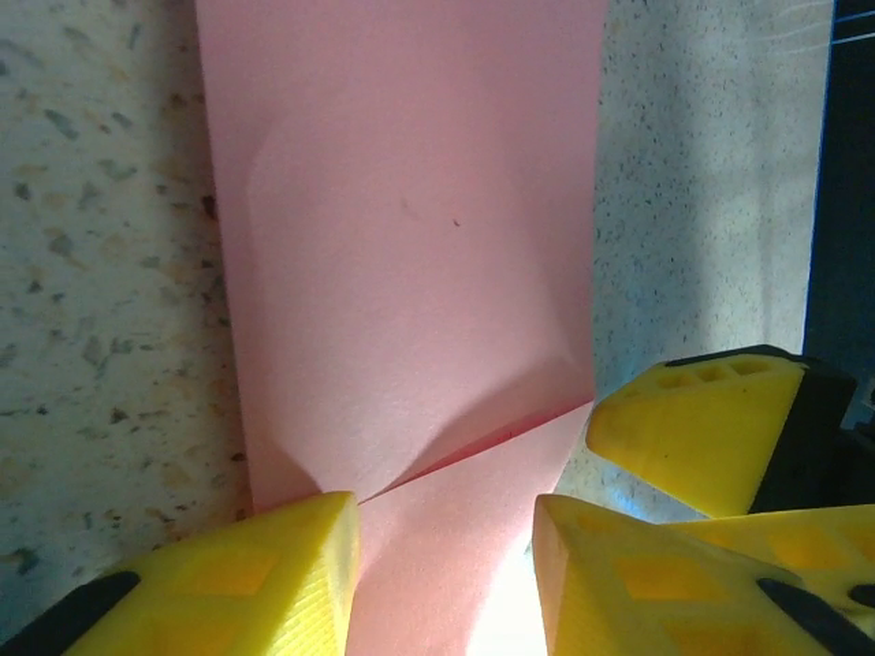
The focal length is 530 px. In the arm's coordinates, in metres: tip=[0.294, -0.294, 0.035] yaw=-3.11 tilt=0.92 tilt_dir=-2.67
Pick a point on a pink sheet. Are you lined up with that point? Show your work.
Pink sheet: at (405, 142)
Spot straight below the gripper: (369, 491)
Gap right in the image ≈ 0.010 m
Gap up in the image ≈ 0.069 m
Image right, in the arm's axes = (cos(yaw), sin(yaw)) = (cos(-3.11), sin(-3.11)) = (-1.000, -0.032)
Image up, in the arm's axes = (-sin(yaw), cos(yaw)) = (0.032, -1.000)
Move = gap right × image right + gap up × image up = 0.010 × (-1.000, -0.032) + 0.069 × (0.032, -1.000) = (-0.008, -0.069) m
Target = tip + move = (0.294, -0.294) + (-0.008, -0.069) = (0.286, -0.363) m
Length of the move = √((-0.008)² + (-0.069)²) = 0.069 m
Lined up (within 0.02 m)? 0.069 ≥ 0.02, so no
